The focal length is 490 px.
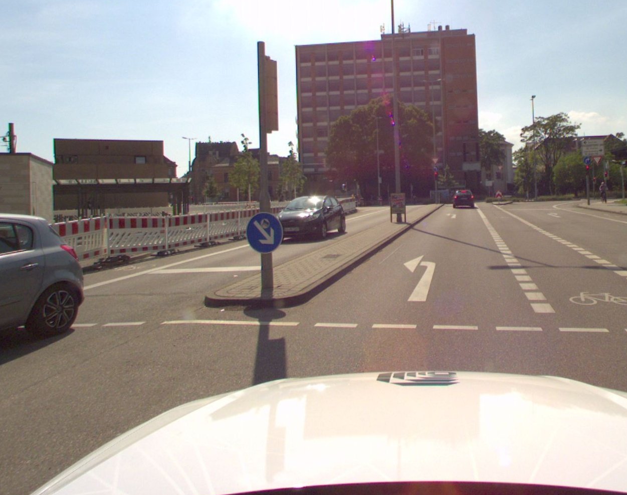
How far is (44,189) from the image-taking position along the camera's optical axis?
57.4ft

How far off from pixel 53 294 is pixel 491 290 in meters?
5.52

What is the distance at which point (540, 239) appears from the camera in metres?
13.6

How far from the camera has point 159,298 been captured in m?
8.19

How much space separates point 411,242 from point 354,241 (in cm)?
180

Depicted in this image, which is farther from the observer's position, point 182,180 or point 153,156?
point 153,156

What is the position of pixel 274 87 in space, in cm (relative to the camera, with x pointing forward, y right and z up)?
(742, -53, 240)

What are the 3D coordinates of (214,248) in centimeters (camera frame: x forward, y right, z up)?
(1602, -284, 3)

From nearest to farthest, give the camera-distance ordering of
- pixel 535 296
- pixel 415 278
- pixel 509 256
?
pixel 535 296
pixel 415 278
pixel 509 256

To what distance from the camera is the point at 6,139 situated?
121 ft

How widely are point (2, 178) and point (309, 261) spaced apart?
32.3ft

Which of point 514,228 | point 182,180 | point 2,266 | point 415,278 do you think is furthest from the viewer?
point 182,180

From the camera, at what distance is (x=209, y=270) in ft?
35.7

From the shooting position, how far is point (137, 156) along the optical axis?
170ft

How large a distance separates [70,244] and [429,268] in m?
5.70

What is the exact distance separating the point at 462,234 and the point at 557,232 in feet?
11.0

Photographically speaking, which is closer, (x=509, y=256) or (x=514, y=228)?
(x=509, y=256)

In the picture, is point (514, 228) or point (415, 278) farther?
point (514, 228)

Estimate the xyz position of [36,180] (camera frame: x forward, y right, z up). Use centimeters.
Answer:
(1633, -795, 206)

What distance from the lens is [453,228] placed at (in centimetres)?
1824

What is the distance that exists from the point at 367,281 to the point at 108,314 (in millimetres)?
3710

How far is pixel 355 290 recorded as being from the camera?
766cm

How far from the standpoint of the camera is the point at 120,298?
8.61m
